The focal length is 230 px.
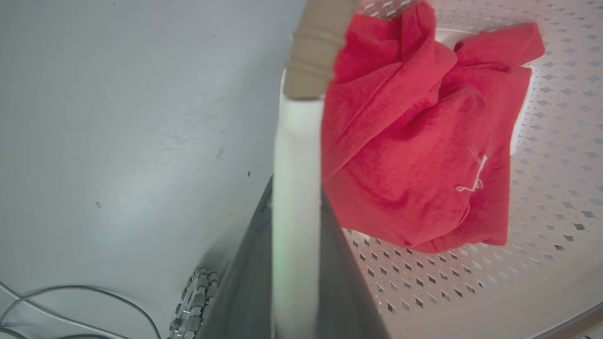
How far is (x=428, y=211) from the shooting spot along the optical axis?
7.17 inches

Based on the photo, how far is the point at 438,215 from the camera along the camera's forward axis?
0.184 metres

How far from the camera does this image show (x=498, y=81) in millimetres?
180

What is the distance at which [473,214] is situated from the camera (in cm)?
20.5
